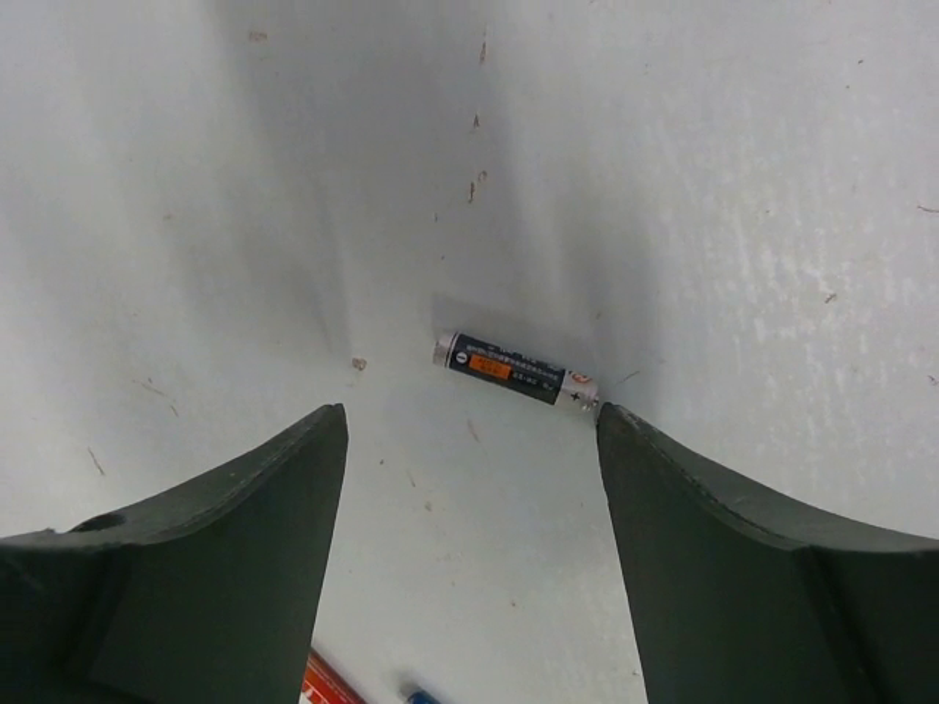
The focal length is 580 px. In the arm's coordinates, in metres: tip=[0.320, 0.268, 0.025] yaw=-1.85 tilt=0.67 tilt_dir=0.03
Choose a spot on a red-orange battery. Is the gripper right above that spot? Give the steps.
Red-orange battery: at (327, 681)
Going straight down, the gripper lands at: (480, 407)
Gap right in the image ≈ -0.053 m
Gap up in the image ≈ -0.101 m
Image right, in the arm's axes = (cos(yaw), sin(yaw)) = (cos(-1.85), sin(-1.85)) = (-0.276, -0.961)
Image up, in the arm's axes = (-sin(yaw), cos(yaw)) = (0.961, -0.276)
Move = gap right × image right + gap up × image up = -0.053 × (-0.276, -0.961) + (-0.101) × (0.961, -0.276) = (-0.082, 0.079) m
New position = tip + move = (0.320, 0.268) + (-0.082, 0.079) = (0.238, 0.347) m
Length of the move = √((-0.082)² + 0.079²) = 0.114 m
Lined up (within 0.02 m)? 0.114 ≥ 0.02, so no
